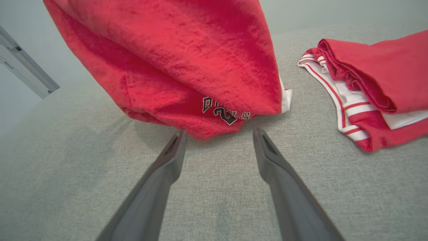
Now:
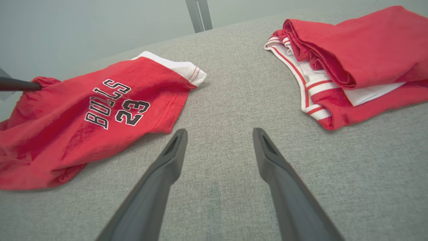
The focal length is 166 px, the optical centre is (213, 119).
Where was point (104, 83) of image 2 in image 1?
moved
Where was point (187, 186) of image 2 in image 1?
[225, 194]
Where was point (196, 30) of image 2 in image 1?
hidden
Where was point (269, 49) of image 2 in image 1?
[303, 65]
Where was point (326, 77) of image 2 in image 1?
[364, 99]
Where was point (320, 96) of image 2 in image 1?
[358, 118]
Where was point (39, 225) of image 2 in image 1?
[84, 217]
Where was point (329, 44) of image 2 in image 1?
[367, 66]
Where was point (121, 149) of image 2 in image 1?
hidden
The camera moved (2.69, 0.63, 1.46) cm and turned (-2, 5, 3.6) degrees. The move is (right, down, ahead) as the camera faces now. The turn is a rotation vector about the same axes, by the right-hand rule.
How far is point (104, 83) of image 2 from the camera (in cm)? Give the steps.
Same point in image 1: it moved, so can't triangulate
Depth ≈ 17.2 cm
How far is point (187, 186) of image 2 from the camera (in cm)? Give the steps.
Same point in image 1: (225, 194)
Lens distortion: small
With the camera's turn undone = (225, 194) rotated by (2, -5, -3.6) degrees = (215, 186)
Disparity in x = 215 − 187 = 28 px
Pixels from centre = 215 − 213 = 2 px
Depth = (focal length × move right − pixels from centre × move ahead) ÷ disparity = (166 × 2.69 − 2 × 1.46) ÷ 28 = (446.54 − 2.92) ÷ 28 = 443.62 ÷ 28 = 15.8 cm
